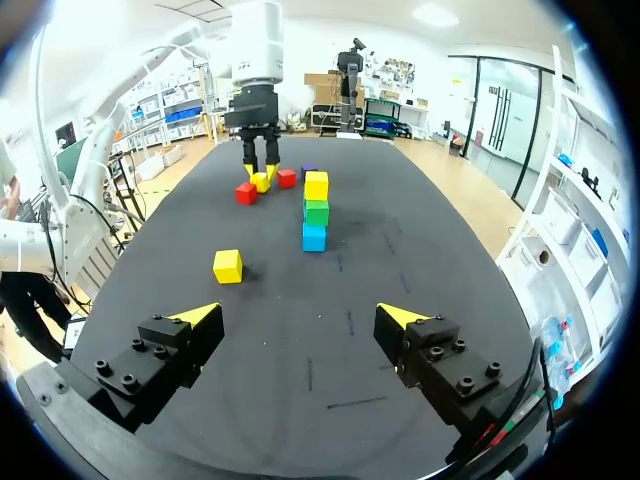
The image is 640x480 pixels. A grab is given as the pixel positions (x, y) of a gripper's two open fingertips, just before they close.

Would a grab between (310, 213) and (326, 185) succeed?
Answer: Yes

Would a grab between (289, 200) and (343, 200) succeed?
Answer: Yes

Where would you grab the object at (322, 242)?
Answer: [[296, 201], [335, 203]]

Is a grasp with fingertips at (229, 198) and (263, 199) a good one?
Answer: Yes

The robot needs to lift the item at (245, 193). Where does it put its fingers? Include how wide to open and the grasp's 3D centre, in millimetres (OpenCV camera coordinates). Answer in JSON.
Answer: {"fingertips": [[230, 202], [263, 193]], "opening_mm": 68, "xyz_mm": [-114, -69, 395]}

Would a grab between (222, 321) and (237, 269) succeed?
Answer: No

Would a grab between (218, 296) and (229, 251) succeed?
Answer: Yes

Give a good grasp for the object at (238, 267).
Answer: [[212, 272], [250, 270]]

